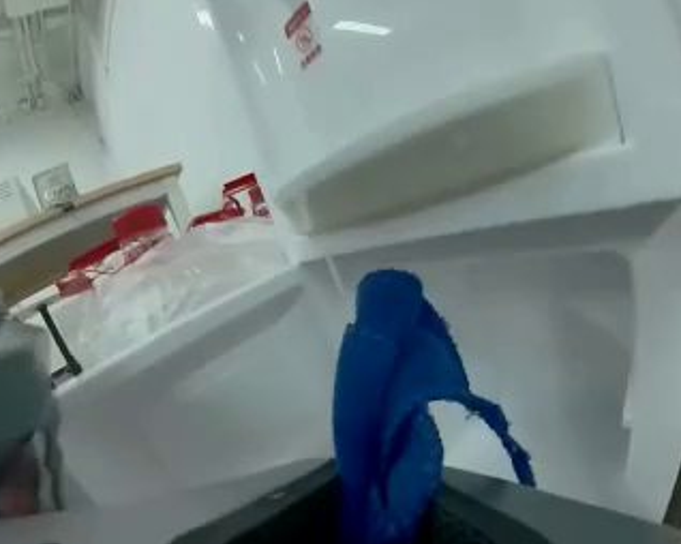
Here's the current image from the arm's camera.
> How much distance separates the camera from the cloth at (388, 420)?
0.082 metres
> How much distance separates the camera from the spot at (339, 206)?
0.190 metres
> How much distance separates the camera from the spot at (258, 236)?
0.351 metres
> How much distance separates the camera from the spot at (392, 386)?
0.087 metres
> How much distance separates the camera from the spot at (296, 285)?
0.291 metres
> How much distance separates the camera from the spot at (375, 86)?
0.191 metres
